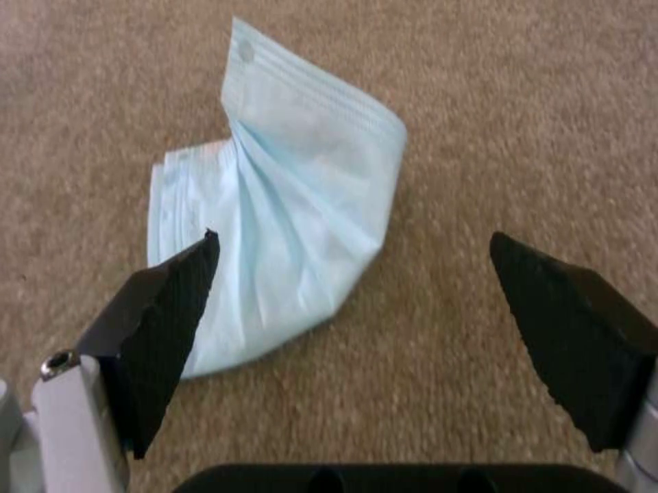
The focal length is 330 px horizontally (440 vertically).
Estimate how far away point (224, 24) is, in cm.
25.9
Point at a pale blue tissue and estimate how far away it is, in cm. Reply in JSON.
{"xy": [288, 225], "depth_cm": 14.5}
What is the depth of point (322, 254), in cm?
13.9
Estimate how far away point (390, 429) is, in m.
0.12
